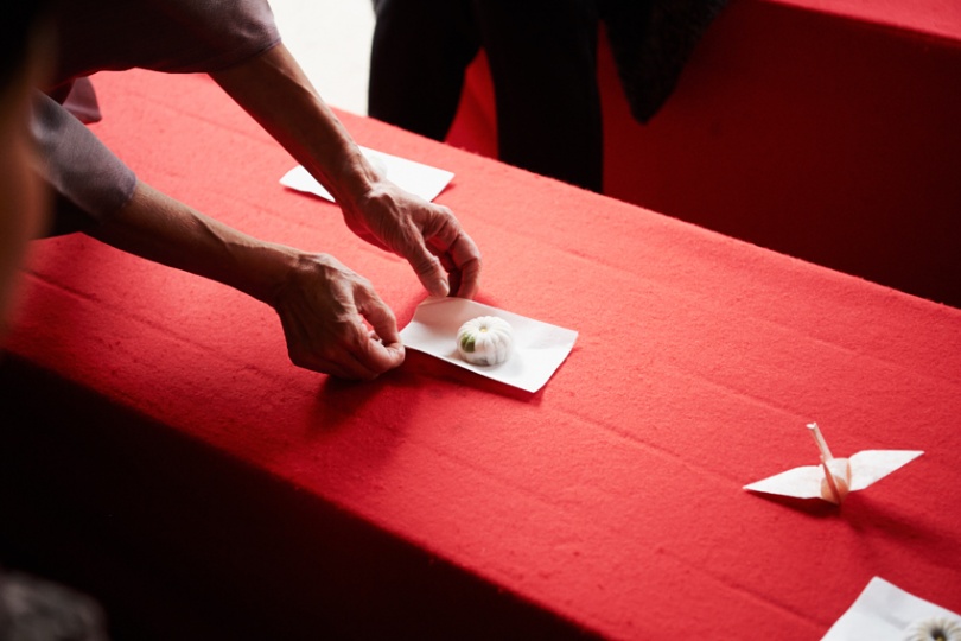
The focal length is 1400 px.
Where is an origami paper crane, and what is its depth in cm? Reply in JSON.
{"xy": [834, 473], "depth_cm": 109.7}
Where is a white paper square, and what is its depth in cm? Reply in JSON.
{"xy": [526, 353], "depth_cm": 123.5}
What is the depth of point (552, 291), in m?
1.304
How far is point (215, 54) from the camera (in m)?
1.304
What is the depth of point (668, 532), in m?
1.090
